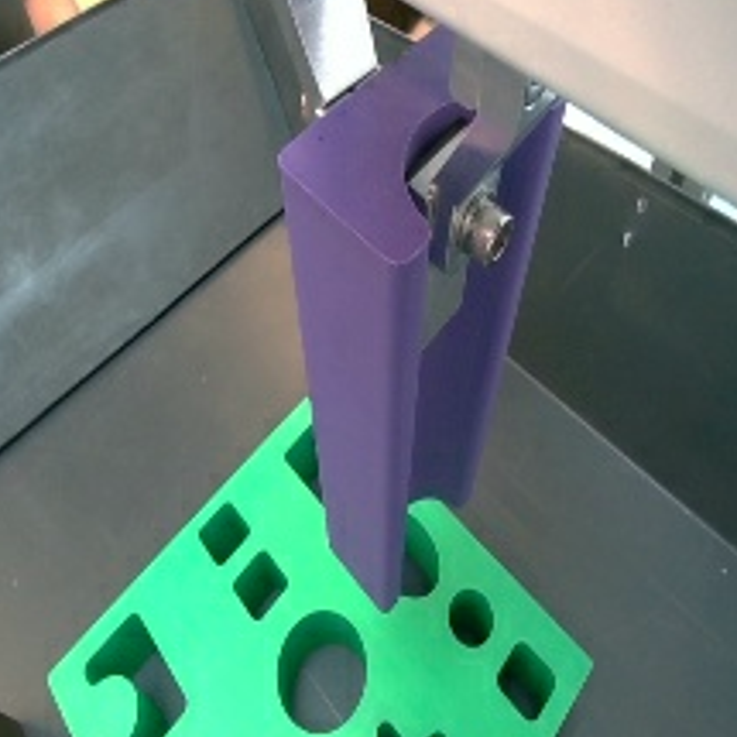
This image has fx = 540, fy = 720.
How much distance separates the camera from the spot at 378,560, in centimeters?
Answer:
18.8
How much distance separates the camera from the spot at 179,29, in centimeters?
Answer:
52.5
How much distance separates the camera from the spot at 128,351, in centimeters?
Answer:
49.4
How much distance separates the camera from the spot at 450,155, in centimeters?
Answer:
11.6
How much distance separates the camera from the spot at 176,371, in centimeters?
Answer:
47.9
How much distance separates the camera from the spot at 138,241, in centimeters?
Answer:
50.1
